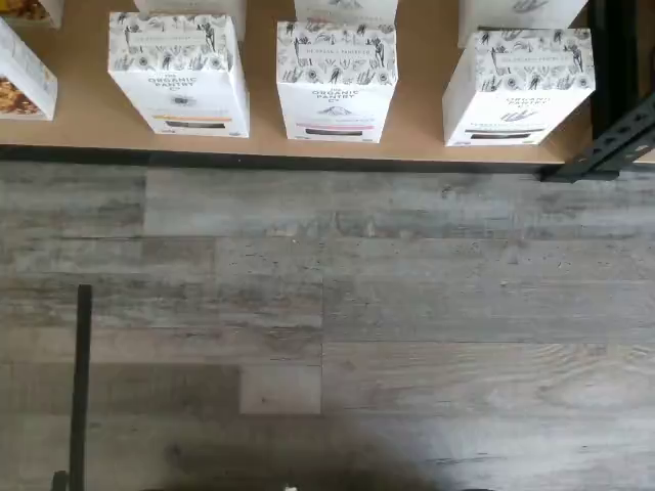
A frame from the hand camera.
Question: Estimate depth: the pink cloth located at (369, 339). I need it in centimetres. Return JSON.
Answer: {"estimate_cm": null}

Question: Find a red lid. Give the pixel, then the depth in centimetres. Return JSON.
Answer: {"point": null, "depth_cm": null}

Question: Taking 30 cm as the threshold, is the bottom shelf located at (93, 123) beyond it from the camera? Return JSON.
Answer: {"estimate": true}

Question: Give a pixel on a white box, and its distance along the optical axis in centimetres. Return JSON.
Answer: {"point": [514, 91], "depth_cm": 62.6}

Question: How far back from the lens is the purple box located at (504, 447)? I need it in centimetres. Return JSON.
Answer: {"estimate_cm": null}

